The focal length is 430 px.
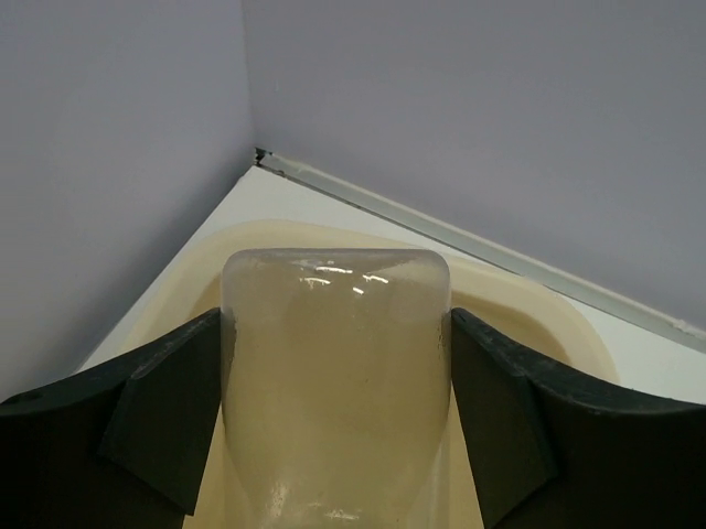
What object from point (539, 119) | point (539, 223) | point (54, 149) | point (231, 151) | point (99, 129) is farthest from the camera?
point (231, 151)

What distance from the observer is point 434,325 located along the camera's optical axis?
0.449ft

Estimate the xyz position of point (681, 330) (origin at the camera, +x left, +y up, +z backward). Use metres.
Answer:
(-0.409, -0.075, -0.537)

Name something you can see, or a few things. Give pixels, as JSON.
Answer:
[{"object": "clear plain plastic bottle", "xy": [337, 375]}]

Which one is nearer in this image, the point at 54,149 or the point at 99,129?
the point at 54,149

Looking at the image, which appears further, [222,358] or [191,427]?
[222,358]

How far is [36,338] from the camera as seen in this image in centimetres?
38.5

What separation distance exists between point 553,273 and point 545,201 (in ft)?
0.360

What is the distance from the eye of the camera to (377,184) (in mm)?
583

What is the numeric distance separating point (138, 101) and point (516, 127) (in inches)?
14.41

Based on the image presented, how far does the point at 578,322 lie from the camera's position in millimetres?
196

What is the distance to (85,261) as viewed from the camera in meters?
0.403

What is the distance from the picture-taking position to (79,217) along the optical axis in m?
0.376

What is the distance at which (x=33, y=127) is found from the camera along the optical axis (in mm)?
305

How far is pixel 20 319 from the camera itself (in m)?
0.361

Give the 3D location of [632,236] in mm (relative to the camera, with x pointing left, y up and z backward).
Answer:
(-311, 39, -481)

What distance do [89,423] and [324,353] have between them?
0.071 m

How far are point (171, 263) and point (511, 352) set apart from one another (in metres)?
0.472
